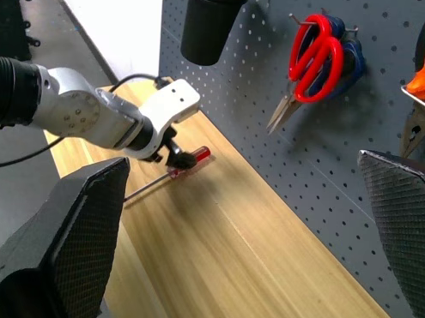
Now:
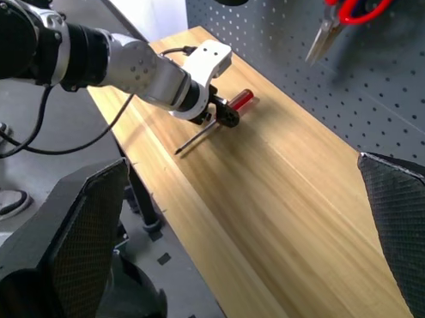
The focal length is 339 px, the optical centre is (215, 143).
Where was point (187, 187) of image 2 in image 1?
[125, 241]
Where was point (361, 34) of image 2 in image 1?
[318, 112]
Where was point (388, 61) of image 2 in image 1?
[340, 141]
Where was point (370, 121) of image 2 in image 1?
[319, 196]
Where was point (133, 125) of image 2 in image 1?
[81, 166]
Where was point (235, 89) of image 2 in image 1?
[193, 144]
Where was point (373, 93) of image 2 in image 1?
[324, 169]
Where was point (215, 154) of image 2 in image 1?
[162, 209]
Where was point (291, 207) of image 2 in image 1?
[231, 275]
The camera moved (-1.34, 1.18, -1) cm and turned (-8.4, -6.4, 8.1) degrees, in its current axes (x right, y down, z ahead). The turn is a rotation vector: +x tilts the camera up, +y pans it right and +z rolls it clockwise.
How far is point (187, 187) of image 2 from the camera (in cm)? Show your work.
In image 1: (125, 241)
Lens distortion: small
With the camera's turn undone = (125, 241) rotated by (8.4, 6.4, -8.1) degrees = (177, 196)
Parallax in x = 177 - 187 = -10 px
Pixels from centre = 177 - 215 = -38 px
Depth = (focal length * move right - pixels from centre * move ahead) / parallax = (339 * (-1.34) - (-38) * (-1)) / (-10) = (-454.26 - 38) / (-10) = -492.26 / (-10) = 49.2 cm
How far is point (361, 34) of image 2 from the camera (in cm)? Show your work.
In image 1: (318, 112)
Lens distortion: small
With the camera's turn undone = (318, 112) rotated by (8.4, 6.4, -8.1) degrees = (355, 40)
Parallax in x = 355 - 361 = -6 px, too small to triangulate
Estimated depth ≈ 42.1 cm
